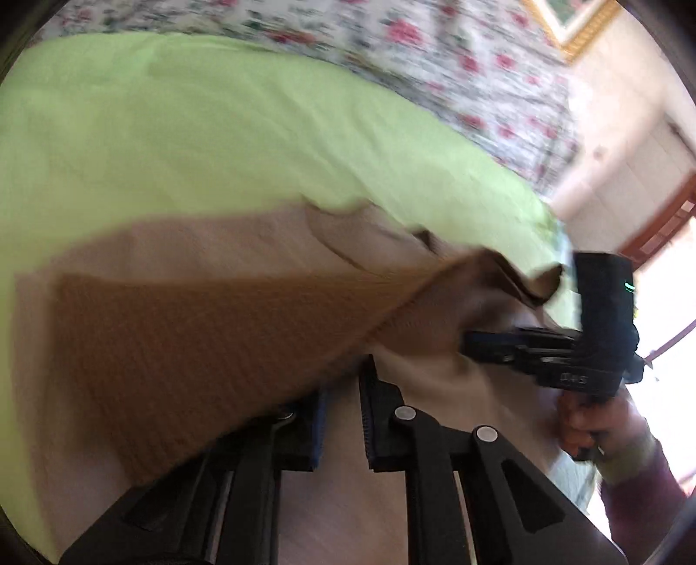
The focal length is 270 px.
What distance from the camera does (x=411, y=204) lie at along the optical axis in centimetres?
27.1

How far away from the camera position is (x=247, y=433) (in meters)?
0.066

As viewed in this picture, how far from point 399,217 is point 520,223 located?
1.205 ft

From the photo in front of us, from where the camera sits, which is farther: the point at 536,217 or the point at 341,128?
the point at 536,217

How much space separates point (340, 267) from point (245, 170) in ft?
0.336

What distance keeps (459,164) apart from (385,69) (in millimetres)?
185

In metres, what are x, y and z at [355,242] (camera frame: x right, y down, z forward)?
(0.009, -0.034, 0.175)

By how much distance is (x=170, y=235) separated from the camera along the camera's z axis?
0.116 meters

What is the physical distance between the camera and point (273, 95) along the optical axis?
0.183 metres

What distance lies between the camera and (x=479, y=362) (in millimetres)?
177

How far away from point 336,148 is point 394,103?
11.1cm

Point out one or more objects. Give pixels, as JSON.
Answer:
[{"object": "brown ribbed band", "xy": [209, 348]}]

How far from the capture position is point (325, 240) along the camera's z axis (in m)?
0.166

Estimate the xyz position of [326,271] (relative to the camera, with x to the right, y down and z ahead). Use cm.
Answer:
(-0.9, -1.4, 15.6)

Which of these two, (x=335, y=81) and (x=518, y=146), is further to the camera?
(x=518, y=146)

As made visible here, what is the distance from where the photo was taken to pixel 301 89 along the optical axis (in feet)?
0.637

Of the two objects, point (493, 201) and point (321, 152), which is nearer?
point (321, 152)

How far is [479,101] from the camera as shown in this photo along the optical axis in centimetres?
26.8
